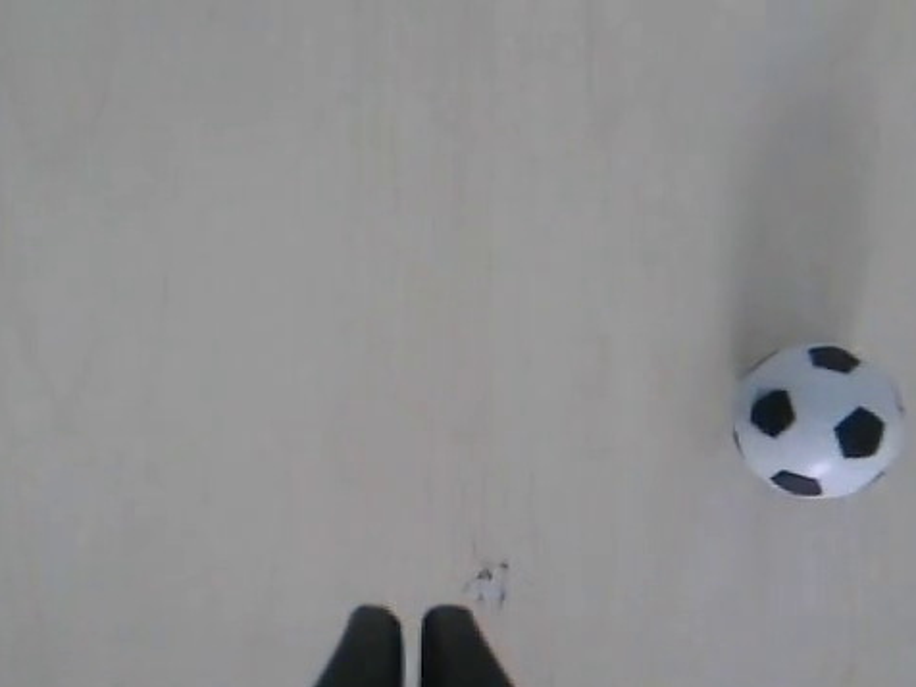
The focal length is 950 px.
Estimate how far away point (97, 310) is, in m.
0.220
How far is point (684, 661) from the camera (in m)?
0.237
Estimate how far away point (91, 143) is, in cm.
21.7
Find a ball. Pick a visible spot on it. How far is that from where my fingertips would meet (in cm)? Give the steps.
Where the fingertips would meet: at (420, 674), depth ~ 12.0 cm
Ball: at (816, 420), depth ~ 19.8 cm
Ahead = object depth - fingertip depth = 19.8 - 12.0 = 7.8 cm
Right of the fingertips ~ 8.2 cm
Down from the fingertips ~ -3.2 cm
Total distance = sqrt(ahead**2 + right**2 + down**2) = sqrt(7.8**2 + 8.2**2 + (-3.2)**2) = 11.8 cm
